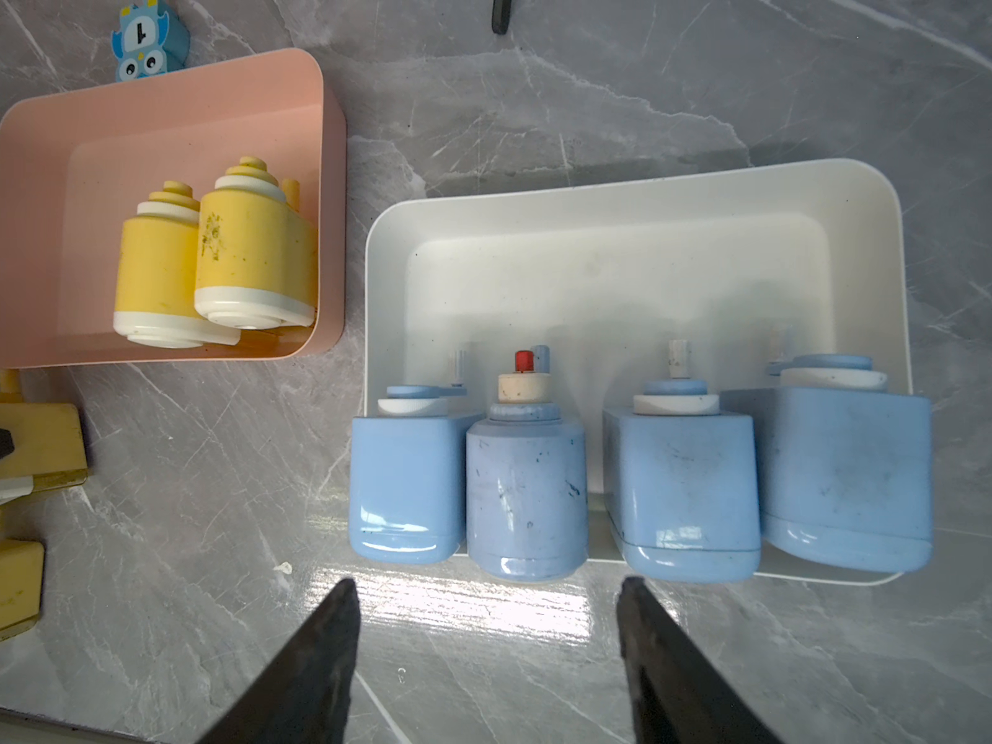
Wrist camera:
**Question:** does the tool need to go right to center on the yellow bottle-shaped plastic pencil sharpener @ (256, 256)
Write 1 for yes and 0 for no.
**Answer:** 0

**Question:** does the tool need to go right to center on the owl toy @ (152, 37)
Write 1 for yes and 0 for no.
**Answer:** 0

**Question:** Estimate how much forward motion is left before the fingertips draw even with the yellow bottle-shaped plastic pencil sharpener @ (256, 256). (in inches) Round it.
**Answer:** 6

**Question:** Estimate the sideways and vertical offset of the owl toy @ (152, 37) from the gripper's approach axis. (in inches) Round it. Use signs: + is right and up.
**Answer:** (-10, 6)

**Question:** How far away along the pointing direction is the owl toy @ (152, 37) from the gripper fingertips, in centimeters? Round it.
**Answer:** 32

